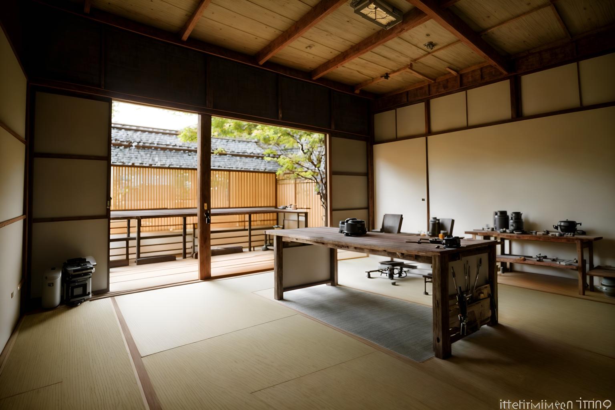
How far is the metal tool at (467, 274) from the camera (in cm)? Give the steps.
Edge pixels: (466, 260), (468, 292)
Actual span across the view ≈ 28.1 cm
Span in pixels = sqrt((468 - 466)^2 + (292 - 260)^2) = 32 px
Focal length ≈ 320 px
Distance = focal length * actual span / span in pixels = 320 * 28.1 / 32 = 281.0 cm
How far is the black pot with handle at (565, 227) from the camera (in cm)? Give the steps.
Edge pixels: (553, 225), (580, 225)
Actual span across the view ≈ 37.5 cm
Span in pixels = 580 - 553 = 27 px
Distance = focal length * actual span / span in pixels = 320 * 37.5 / 27 = 444.4 cm
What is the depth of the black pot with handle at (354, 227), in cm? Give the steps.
Edge pixels: (338, 228), (366, 228)
Actual span across the view ≈ 31.6 cm
Span in pixels = 366 - 338 = 28 px
Distance = focal length * actual span / span in pixels = 320 * 31.6 / 28 = 361.1 cm
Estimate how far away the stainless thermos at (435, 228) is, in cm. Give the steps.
Edge pixels: (434, 217), (434, 237)
Actual span across the view ≈ 31.9 cm
Span in pixels = 237 - 217 = 20 px
Distance = focal length * actual span / span in pixels = 320 * 31.9 / 20 = 510.4 cm
